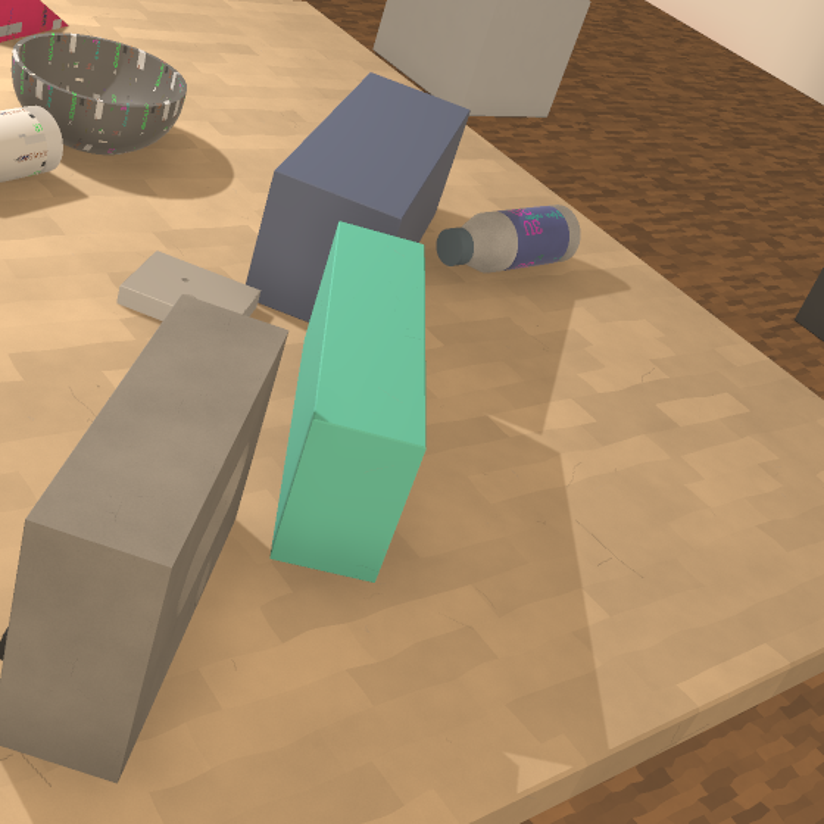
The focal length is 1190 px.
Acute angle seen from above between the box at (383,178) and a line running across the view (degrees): 77
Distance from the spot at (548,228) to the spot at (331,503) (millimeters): 459
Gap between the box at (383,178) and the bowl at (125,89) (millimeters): 123
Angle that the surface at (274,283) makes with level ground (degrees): 90
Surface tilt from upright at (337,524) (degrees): 0
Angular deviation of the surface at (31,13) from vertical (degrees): 0
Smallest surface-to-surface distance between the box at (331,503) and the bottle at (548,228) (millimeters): 153
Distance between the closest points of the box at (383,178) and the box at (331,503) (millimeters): 16
